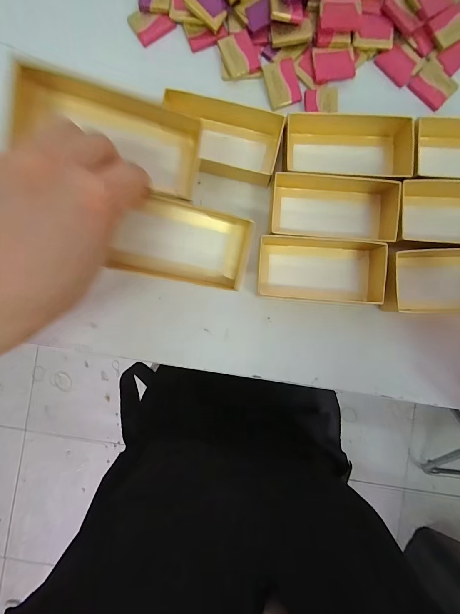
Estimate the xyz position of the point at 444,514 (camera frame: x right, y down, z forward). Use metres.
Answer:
(0.751, 0.724, 1.000)

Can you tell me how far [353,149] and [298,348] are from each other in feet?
0.687

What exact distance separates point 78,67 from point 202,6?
17.8 cm

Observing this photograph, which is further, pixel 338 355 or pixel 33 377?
pixel 33 377

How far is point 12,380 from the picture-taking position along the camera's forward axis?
1.022 metres

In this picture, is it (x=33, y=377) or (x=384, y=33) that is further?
(x=33, y=377)

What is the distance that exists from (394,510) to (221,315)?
3.718ft

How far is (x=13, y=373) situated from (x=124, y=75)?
1057 millimetres

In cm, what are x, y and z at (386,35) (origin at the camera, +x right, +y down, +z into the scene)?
(15.3, -26.6, 27.6)

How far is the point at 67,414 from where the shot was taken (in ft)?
3.348

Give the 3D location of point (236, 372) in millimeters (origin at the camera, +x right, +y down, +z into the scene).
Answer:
(6, 66, 289)

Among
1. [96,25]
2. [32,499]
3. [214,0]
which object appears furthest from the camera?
[32,499]

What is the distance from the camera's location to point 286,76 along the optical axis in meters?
0.280

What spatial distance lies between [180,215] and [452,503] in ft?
4.379

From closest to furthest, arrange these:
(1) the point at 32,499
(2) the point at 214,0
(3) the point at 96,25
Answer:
(2) the point at 214,0, (3) the point at 96,25, (1) the point at 32,499

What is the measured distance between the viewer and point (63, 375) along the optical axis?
1.021 metres

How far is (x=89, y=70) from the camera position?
1.154 ft

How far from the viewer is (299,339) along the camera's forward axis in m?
0.291

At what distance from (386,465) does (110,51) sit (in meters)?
1.293

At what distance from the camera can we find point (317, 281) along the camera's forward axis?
11.42 inches

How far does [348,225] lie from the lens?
28.3 centimetres

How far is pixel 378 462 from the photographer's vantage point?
3.297 feet

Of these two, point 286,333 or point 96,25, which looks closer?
point 286,333
